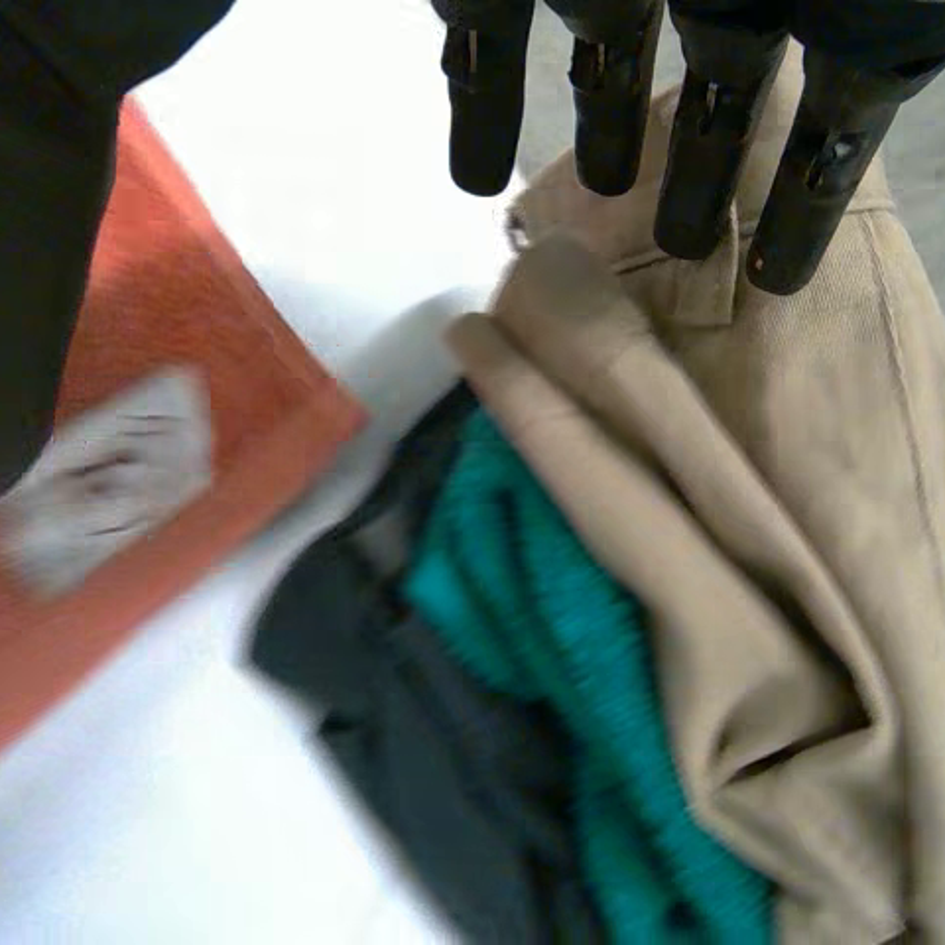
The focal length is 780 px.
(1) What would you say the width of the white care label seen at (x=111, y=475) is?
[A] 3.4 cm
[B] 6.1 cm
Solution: [A] 3.4 cm
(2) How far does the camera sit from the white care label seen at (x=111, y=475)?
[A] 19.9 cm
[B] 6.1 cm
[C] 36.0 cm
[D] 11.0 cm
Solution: [A] 19.9 cm
